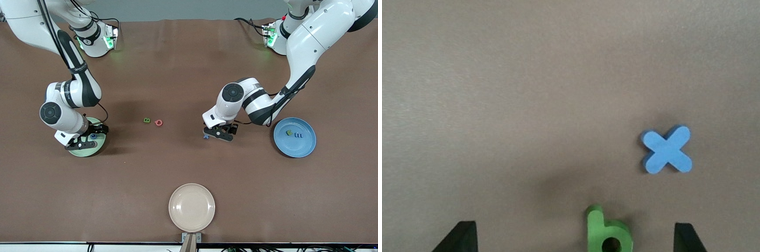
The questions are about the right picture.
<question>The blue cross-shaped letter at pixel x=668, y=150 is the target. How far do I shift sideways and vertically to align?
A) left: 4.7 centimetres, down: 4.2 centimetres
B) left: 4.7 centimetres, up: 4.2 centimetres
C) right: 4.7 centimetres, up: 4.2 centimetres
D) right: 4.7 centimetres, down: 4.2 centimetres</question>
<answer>C</answer>
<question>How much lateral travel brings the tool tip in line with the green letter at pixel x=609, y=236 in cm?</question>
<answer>Right: 1.7 centimetres</answer>
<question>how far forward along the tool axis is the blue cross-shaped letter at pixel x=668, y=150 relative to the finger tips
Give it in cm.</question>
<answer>1.3 centimetres</answer>
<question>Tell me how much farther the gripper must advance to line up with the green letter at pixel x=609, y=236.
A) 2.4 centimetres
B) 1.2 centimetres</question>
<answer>B</answer>
